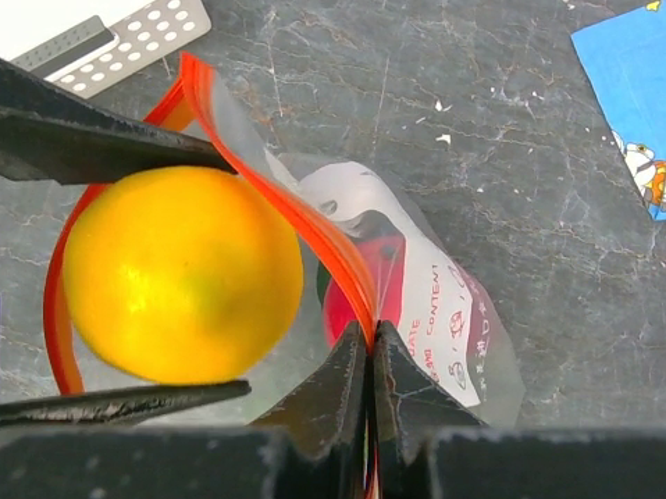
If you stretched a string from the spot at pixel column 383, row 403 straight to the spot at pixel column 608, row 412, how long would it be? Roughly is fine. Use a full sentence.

The spot at pixel column 383, row 403 and the spot at pixel column 608, row 412 sit about 34 centimeters from each other.

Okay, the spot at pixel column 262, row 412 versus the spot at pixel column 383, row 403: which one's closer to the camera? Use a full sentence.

The nearer to the camera, of the spot at pixel column 262, row 412 and the spot at pixel column 383, row 403, is the spot at pixel column 383, row 403.

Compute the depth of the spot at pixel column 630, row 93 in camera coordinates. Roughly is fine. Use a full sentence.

Relative to the camera, the spot at pixel column 630, row 93 sits at a depth of 39 centimeters.

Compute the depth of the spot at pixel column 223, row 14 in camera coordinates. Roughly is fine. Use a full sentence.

The camera depth at the spot at pixel column 223, row 14 is 42 centimeters.

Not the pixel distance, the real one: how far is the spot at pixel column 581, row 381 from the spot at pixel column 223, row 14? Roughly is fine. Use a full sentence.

In the real scene, the spot at pixel column 581, row 381 and the spot at pixel column 223, row 14 are separated by 38 centimeters, point to point.

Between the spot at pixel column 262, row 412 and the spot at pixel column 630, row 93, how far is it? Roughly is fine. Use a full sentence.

The distance separating the spot at pixel column 630, row 93 and the spot at pixel column 262, row 412 is roughly 36 centimeters.

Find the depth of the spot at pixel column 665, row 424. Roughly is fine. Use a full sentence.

The spot at pixel column 665, row 424 lies at roughly 36 centimeters from the camera.

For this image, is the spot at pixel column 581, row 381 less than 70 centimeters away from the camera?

Yes.

